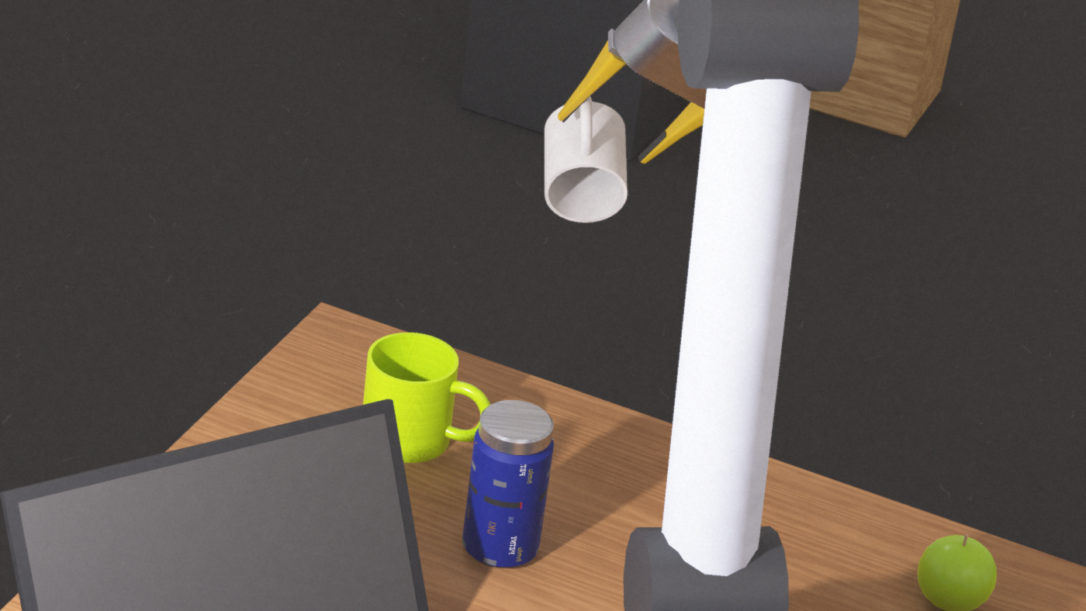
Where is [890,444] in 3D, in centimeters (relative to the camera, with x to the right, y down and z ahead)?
(46.1, 18.5, 359.1)

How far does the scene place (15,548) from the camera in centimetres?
185.6

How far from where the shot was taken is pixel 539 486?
2083mm

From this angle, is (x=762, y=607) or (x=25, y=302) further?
(x=25, y=302)

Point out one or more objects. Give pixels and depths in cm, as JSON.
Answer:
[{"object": "jar", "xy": [508, 484], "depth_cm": 207.0}]

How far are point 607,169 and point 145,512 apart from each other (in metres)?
0.55

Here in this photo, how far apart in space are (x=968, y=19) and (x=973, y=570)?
8.963ft

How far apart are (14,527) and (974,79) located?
2.93m

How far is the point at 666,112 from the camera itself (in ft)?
13.95

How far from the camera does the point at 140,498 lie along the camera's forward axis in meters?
1.90

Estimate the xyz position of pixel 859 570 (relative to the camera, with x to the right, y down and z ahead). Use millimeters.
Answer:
(253, 212, 2171)

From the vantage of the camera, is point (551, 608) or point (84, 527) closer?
point (84, 527)

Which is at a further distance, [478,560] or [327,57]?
[327,57]

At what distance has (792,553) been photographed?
218.0 cm

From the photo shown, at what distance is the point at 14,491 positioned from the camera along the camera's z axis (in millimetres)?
1855

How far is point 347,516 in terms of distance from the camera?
6.498ft

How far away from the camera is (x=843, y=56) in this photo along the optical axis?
1.76 m

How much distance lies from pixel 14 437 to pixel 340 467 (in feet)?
4.92
